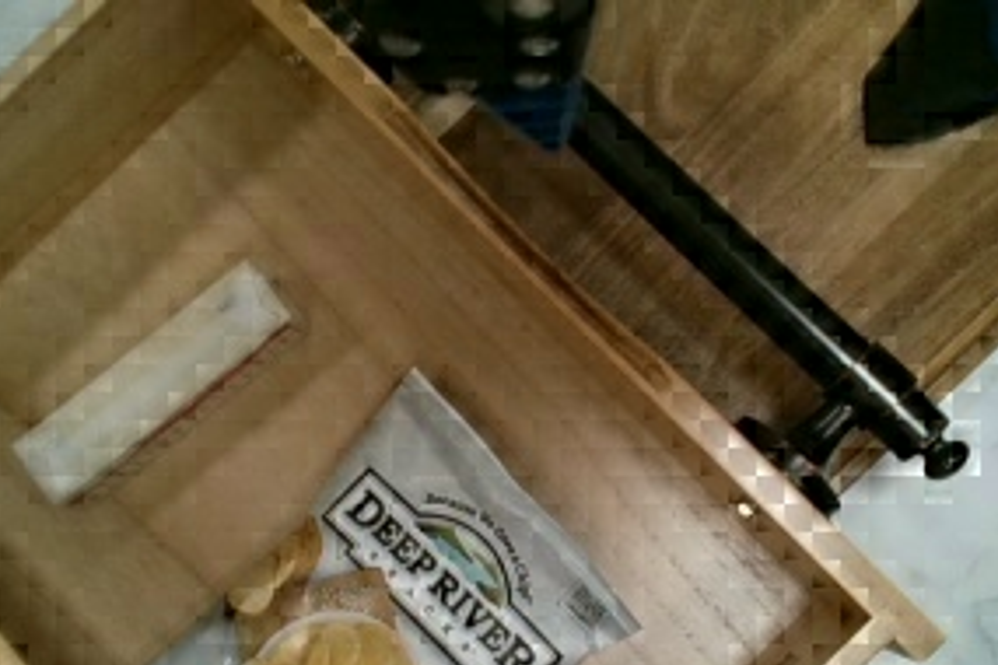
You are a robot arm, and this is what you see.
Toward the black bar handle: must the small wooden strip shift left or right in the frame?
Right.

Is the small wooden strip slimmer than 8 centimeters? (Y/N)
Y.

